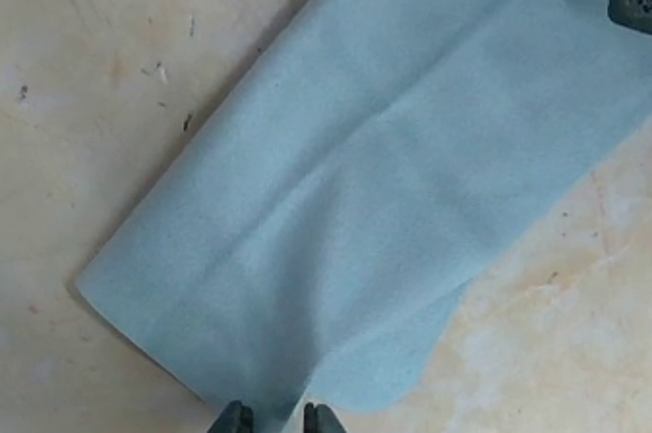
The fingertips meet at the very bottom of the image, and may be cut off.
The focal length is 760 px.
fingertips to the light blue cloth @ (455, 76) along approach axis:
2.0 inches.
